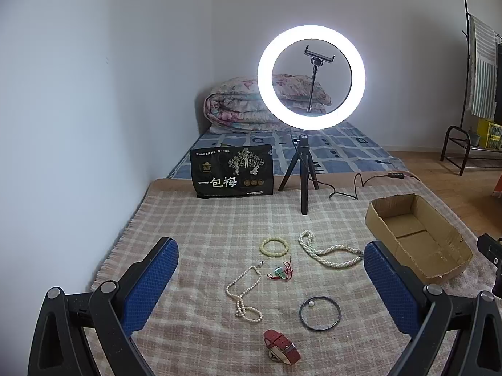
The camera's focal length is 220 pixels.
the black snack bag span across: 14.2 cm.
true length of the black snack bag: 23.1 cm.
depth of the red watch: 22.1 cm.
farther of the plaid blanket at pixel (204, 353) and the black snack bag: The black snack bag.
